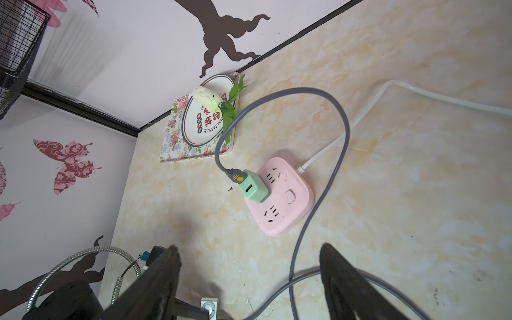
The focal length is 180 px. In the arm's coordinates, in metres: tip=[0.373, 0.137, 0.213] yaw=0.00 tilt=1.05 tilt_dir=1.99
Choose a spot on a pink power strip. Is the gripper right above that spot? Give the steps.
Pink power strip: at (288, 204)
Where the gripper would land: (336, 251)
Gap right in the image ≈ -0.048 m
Gap up in the image ≈ 0.058 m
Image right, in the arm's axes = (cos(yaw), sin(yaw)) = (cos(0.00), sin(0.00)) = (1.000, 0.000)
Image up, in the arm's axes = (-sin(yaw), cos(yaw)) = (0.000, 1.000)
Move = gap right × image right + gap up × image up = -0.048 × (1.000, 0.000) + 0.058 × (0.000, 1.000) = (-0.048, 0.058) m
New position = tip + move = (0.373, 0.137) + (-0.048, 0.058) = (0.325, 0.195) m
Distance to move = √((-0.048)² + 0.058²) = 0.075 m
Lined up (within 0.02 m)? 0.075 ≥ 0.02, so no
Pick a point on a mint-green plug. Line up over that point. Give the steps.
Mint-green plug: at (254, 188)
Where the gripper would land: (336, 251)
Gap right in the image ≈ -0.080 m
Gap up in the image ≈ 0.075 m
Image right, in the arm's axes = (cos(yaw), sin(yaw)) = (cos(0.00), sin(0.00)) = (1.000, 0.000)
Image up, in the arm's axes = (-sin(yaw), cos(yaw)) = (0.000, 1.000)
Move = gap right × image right + gap up × image up = -0.080 × (1.000, 0.000) + 0.075 × (0.000, 1.000) = (-0.080, 0.075) m
New position = tip + move = (0.373, 0.137) + (-0.080, 0.075) = (0.293, 0.212) m
Distance to move = √((-0.080)² + 0.075²) = 0.110 m
Lined up before the move (within 0.02 m)? 0.110 ≥ 0.02, so no
